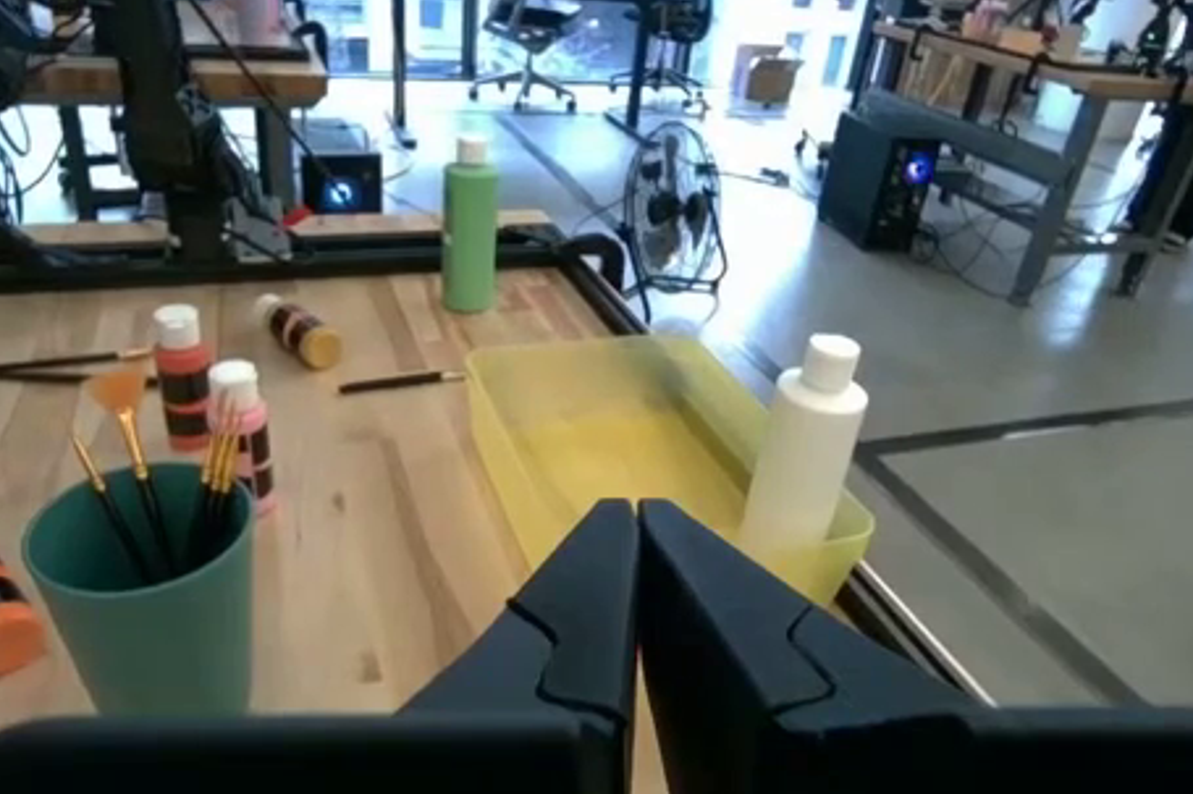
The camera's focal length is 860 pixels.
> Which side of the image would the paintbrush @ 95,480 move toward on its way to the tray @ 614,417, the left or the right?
right
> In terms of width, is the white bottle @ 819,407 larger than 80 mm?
No
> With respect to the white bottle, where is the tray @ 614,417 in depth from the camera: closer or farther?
farther
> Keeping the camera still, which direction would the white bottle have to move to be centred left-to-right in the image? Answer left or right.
left
